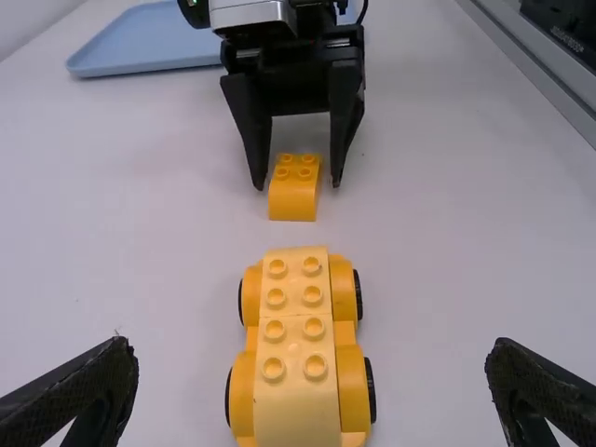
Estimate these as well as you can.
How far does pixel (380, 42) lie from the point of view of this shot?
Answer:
17.6in.
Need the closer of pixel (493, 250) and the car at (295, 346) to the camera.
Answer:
The car at (295, 346).
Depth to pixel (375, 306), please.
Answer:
7.9in.
